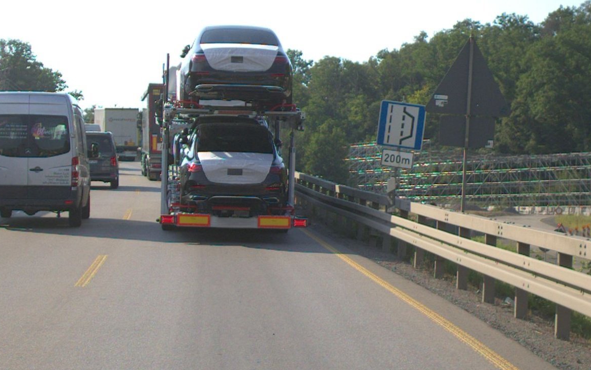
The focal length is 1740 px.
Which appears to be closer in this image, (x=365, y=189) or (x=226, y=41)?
(x=226, y=41)

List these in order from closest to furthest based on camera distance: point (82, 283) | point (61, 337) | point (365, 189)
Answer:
point (61, 337)
point (82, 283)
point (365, 189)

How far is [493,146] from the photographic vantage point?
2355cm

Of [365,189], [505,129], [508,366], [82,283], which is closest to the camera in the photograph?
[508,366]

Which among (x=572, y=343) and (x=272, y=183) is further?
(x=272, y=183)

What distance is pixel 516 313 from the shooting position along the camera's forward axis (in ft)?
59.5

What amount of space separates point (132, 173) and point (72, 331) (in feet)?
147

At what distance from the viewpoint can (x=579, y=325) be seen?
51.5 feet

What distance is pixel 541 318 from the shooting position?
57.8ft

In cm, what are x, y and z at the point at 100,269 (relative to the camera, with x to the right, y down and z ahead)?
(-255, 110, 2276)

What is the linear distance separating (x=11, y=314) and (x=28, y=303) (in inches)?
37.2

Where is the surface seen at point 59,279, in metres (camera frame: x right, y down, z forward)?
(-2.83, 1.12, 20.82)

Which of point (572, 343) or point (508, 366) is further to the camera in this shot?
point (572, 343)

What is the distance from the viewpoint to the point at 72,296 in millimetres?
18536

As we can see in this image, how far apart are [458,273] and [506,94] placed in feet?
8.13

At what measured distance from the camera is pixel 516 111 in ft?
77.6

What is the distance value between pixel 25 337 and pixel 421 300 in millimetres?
5652

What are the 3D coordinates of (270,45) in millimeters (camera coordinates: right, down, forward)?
(-420, -2326, 29329)

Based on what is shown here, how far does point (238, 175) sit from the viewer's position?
29198 millimetres

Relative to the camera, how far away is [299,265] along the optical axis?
2451 cm

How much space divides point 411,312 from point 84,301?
3383 millimetres

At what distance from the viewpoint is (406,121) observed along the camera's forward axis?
31.6 metres

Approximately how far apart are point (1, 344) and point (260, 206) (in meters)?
17.1
